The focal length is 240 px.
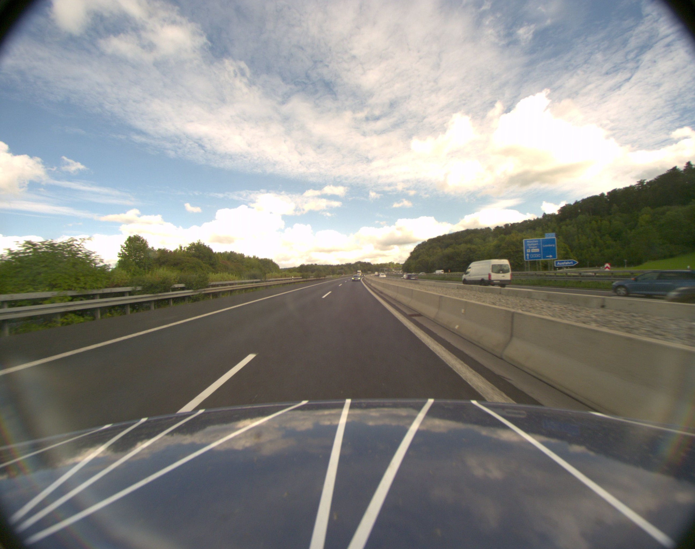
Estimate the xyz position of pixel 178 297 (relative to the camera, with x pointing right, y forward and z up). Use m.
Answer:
(-9.81, 14.03, -1.16)

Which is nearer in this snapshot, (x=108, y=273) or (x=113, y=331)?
(x=113, y=331)

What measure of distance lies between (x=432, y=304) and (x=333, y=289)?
18.9 metres

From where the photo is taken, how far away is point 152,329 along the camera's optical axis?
794cm

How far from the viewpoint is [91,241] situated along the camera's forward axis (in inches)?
374

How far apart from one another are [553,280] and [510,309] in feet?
81.0

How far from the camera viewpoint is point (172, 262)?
51.3m

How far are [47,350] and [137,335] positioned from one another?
1.67 meters

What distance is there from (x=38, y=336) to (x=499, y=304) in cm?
1361

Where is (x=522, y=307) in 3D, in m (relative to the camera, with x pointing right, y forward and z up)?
(4.67, 6.55, -0.80)

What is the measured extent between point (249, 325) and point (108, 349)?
134 inches

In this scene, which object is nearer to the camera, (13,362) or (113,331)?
(13,362)

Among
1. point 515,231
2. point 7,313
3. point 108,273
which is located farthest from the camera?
point 515,231

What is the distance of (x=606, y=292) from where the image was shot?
17177 mm

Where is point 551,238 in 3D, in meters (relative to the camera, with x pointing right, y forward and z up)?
(38.86, 46.84, 7.43)

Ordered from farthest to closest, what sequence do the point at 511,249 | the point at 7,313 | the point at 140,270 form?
1. the point at 511,249
2. the point at 140,270
3. the point at 7,313

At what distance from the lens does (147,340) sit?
666 cm

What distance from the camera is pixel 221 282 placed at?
19120 mm

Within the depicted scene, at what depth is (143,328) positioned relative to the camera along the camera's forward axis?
26.6 ft

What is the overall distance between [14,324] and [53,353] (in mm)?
4539

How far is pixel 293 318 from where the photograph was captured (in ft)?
31.3

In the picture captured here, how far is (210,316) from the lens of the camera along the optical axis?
10.3m

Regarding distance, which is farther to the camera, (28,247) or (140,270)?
(140,270)
